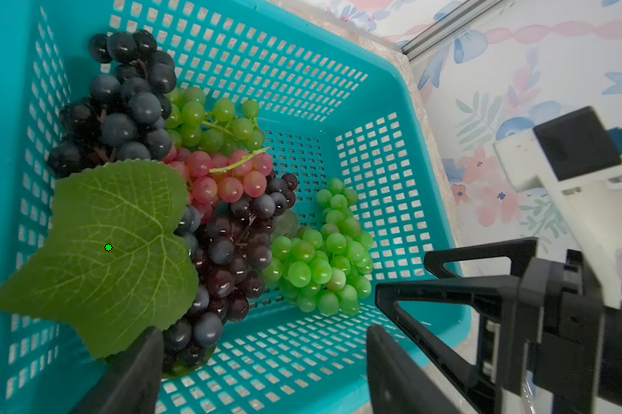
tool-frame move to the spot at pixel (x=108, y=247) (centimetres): left: 6.3, up: 0.8 and forward: 3.1
